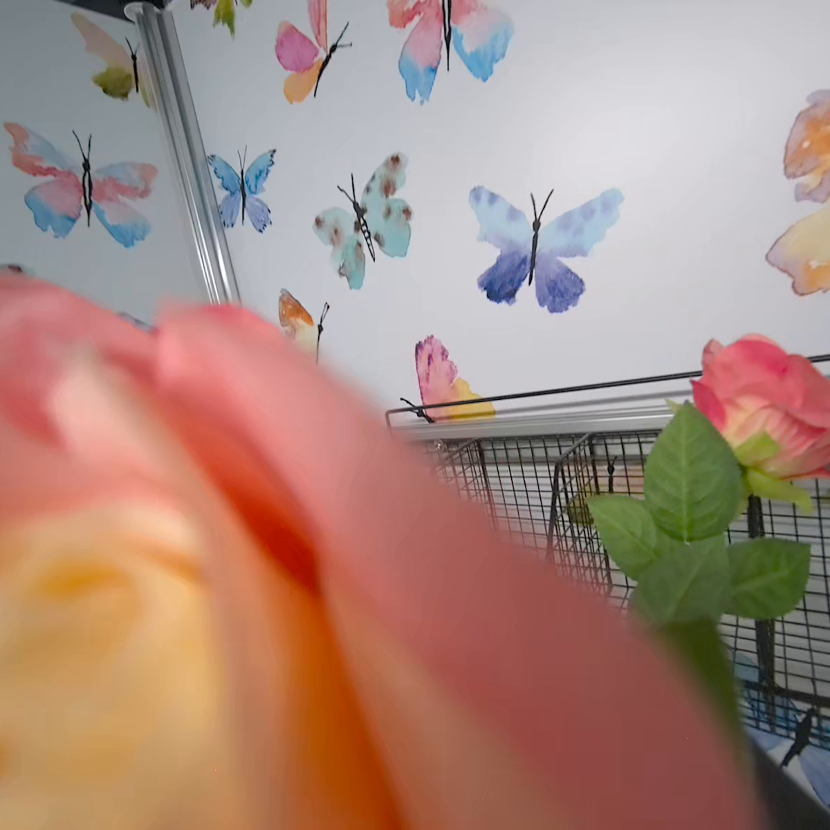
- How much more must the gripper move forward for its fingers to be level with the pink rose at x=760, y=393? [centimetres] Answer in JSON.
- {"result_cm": 12.3}
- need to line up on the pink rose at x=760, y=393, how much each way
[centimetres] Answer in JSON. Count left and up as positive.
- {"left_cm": -13.4, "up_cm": 0.5}
